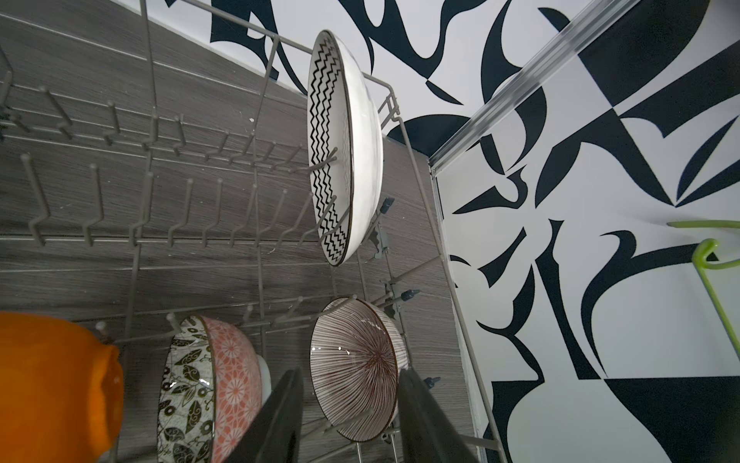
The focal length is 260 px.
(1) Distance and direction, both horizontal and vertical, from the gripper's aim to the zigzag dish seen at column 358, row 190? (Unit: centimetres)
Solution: 0.0 centimeters to the right / 3.1 centimeters up
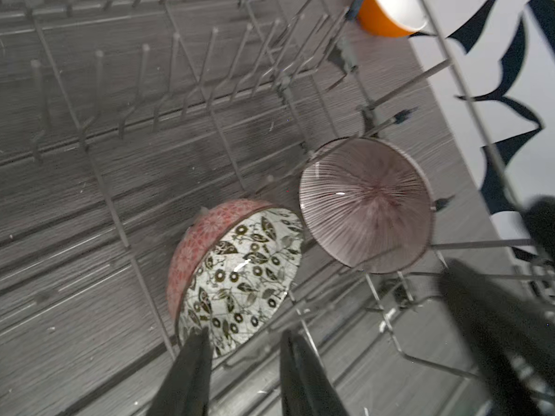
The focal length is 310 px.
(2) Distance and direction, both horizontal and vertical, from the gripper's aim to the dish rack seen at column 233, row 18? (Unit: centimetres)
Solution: 0.8 centimeters to the left / 7.9 centimeters up
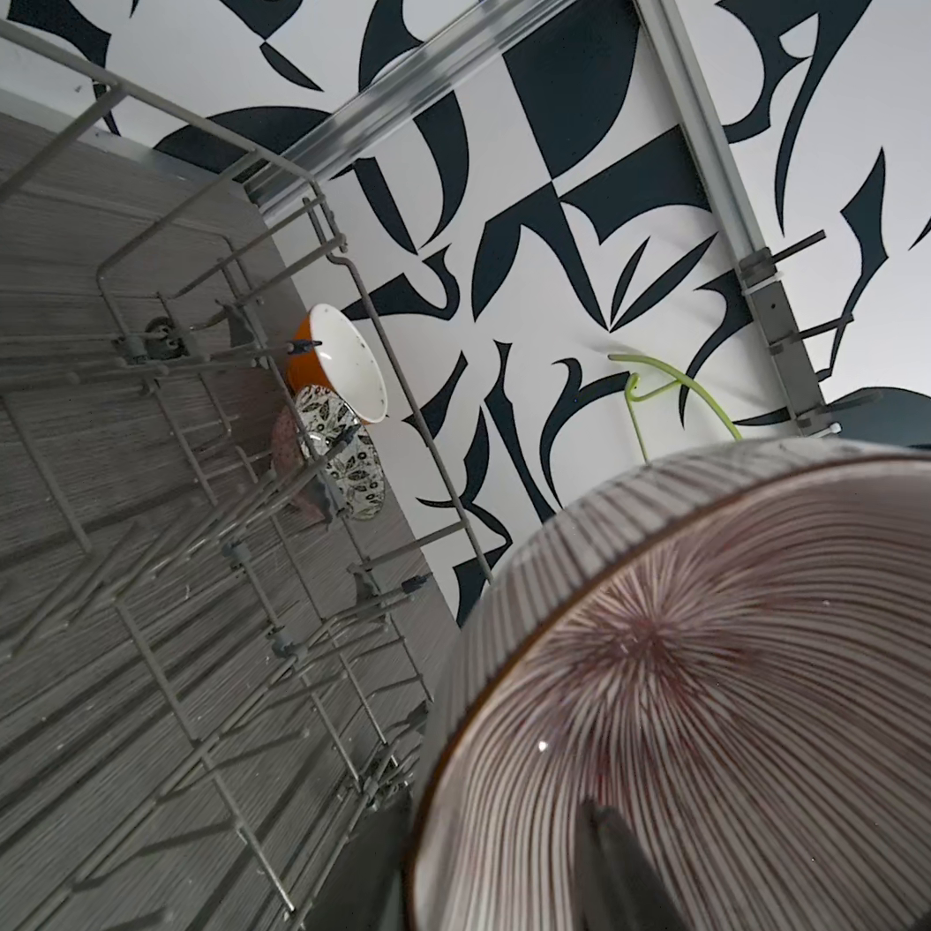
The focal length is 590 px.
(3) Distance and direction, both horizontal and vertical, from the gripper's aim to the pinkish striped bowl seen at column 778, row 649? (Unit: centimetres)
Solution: 5.8 centimeters to the right / 1.2 centimeters up
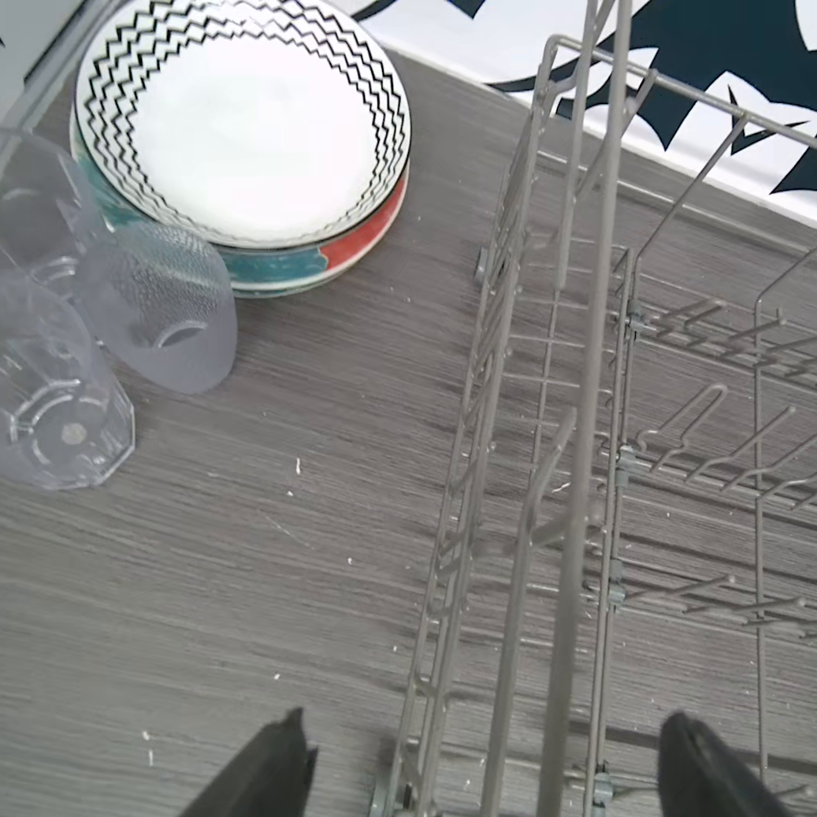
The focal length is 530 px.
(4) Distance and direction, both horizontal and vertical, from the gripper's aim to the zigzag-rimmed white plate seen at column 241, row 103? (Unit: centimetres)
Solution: 17.0 centimeters to the left / 12.9 centimeters up
